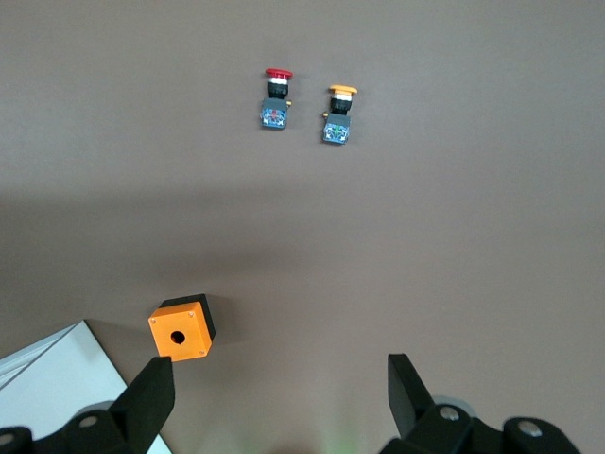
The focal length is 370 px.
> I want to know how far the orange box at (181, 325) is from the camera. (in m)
0.540 metres.
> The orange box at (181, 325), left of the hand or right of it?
Left for the orange box at (181, 325).
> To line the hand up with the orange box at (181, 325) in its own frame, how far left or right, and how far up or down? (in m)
It's 0.167 metres left and 0.127 metres down.
